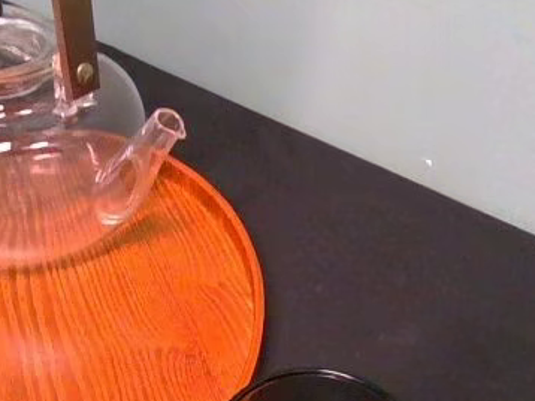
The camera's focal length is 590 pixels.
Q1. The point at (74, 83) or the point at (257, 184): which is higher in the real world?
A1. The point at (74, 83).

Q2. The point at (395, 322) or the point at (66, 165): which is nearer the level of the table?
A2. The point at (395, 322).

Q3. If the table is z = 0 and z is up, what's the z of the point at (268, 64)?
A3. 36 mm.

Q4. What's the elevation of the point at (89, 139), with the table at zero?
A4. 68 mm.

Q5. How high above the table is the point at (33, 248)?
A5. 23 mm.

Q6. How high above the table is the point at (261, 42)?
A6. 50 mm.

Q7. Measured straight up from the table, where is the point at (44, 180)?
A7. 55 mm.

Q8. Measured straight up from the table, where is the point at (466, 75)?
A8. 75 mm.

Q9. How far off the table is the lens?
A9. 205 mm.

